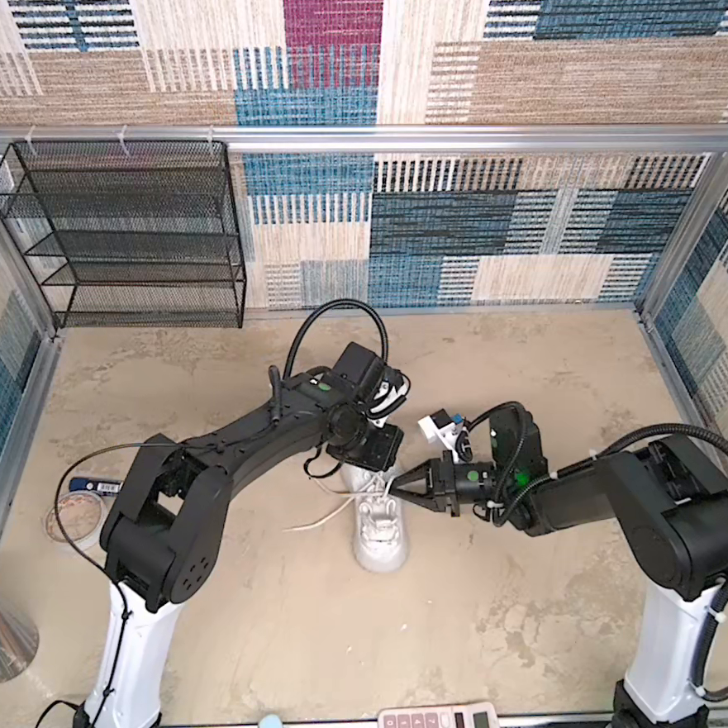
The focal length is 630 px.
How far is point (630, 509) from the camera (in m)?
0.564
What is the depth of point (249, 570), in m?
0.913
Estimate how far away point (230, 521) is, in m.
0.955
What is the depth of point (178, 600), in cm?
55.5
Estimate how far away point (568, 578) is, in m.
0.897
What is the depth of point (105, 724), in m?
0.631
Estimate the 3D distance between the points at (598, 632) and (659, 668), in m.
0.241
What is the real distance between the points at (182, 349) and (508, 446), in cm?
63.7
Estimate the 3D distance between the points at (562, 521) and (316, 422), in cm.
31.0
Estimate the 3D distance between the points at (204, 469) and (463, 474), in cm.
42.6
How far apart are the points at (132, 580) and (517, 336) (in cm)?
85.6
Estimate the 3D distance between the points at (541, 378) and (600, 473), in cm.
55.2
